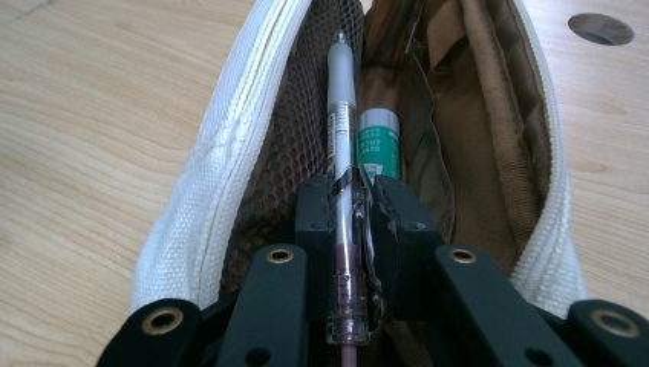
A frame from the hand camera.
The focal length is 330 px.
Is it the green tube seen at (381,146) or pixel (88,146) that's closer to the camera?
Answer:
The closer one is the green tube seen at (381,146).
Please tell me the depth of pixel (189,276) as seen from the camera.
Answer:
Its depth is about 7.3 cm.
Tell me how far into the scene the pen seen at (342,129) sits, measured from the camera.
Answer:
Looks like 11.4 cm.
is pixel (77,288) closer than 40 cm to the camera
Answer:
yes
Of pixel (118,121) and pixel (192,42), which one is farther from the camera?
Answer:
Pixel (192,42) lies farther out.
